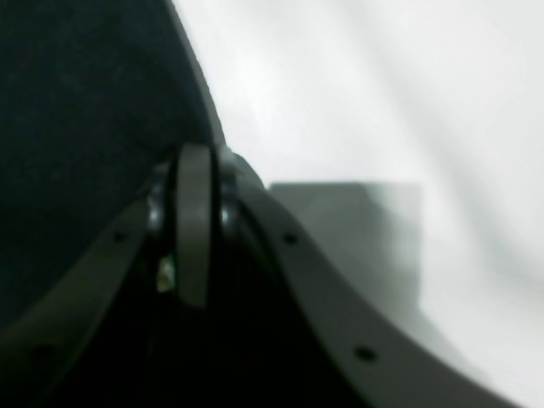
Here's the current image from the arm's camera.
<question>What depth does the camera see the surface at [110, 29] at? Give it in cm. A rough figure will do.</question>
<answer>approx. 15 cm</answer>
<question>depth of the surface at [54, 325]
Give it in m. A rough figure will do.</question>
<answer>approx. 0.06 m</answer>
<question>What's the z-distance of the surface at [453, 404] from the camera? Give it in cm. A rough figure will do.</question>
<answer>approx. 5 cm</answer>
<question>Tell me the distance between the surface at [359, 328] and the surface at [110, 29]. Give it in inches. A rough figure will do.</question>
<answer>approx. 6 in</answer>
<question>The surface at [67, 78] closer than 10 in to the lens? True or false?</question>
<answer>true</answer>
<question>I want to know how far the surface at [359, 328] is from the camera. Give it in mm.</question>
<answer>approx. 65 mm</answer>
